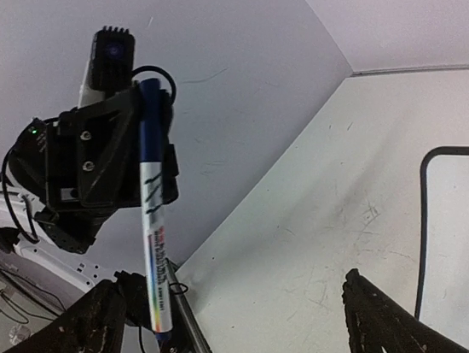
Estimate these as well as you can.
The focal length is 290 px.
Can you tell how far the marker @ (150, 116) is from the camera in mm?
Answer: 141 mm
What's the horizontal offset of the marker @ (150, 116) from the tool tip in this view in mm?
Answer: 42 mm left
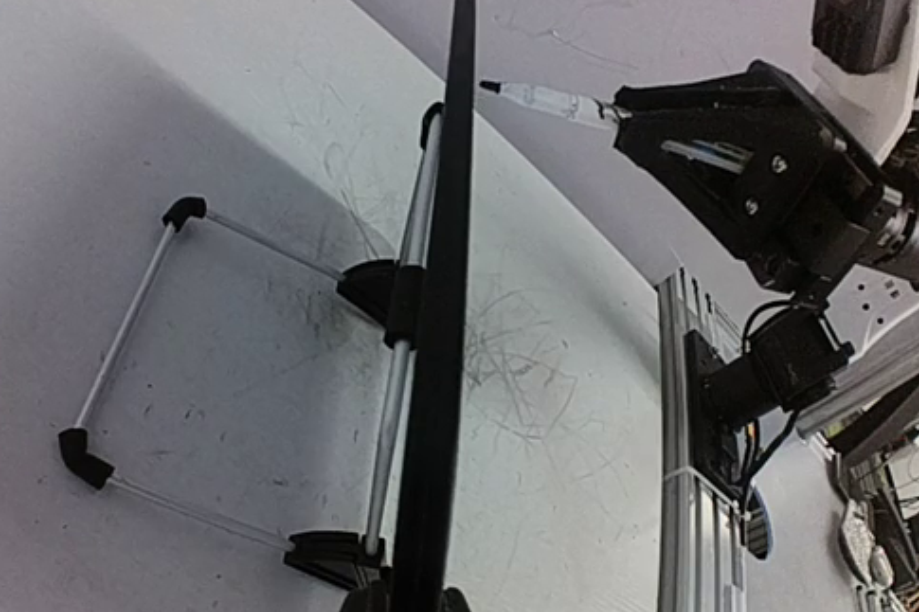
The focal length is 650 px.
Can you tell how far the marker @ (580, 108) is from the camera in mm?
Answer: 223 mm
What's the horizontal offset of the marker @ (580, 108) from the tool tip in this view in mm?
Answer: 61 mm right
